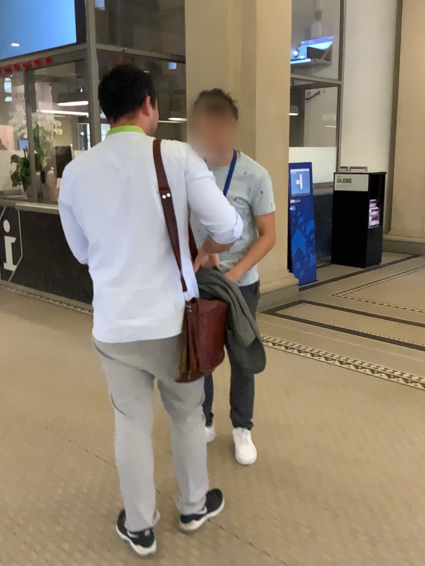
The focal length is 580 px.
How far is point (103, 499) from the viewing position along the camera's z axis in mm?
2618

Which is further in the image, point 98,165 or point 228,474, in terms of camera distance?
point 228,474

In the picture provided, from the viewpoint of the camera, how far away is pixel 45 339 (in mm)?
4835

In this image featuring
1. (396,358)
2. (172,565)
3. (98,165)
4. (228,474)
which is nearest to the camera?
(98,165)

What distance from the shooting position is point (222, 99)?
2528 mm

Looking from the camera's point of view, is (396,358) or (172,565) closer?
(172,565)

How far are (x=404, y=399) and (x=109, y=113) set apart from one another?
2594 millimetres

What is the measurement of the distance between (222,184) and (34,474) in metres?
1.65

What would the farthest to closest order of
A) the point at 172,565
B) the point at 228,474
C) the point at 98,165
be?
the point at 228,474 → the point at 172,565 → the point at 98,165

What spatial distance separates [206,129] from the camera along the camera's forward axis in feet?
8.26

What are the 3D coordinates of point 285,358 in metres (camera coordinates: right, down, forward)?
(0.55, 0.56, 4.38)

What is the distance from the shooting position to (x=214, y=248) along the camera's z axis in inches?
87.6

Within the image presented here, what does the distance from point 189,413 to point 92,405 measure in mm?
1473

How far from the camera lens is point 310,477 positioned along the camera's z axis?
2.79 metres

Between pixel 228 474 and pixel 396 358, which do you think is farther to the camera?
pixel 396 358

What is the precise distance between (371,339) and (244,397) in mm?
2424

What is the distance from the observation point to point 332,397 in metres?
3.67

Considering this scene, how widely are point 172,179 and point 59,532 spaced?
1514mm

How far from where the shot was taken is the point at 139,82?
2022mm

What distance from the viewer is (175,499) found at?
7.89ft

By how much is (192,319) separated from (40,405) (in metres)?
1.96

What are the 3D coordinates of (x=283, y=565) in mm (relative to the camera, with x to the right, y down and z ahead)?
(262, 1047, 2195)

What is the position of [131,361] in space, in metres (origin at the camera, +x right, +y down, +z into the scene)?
(-0.29, 0.28, 2.10)
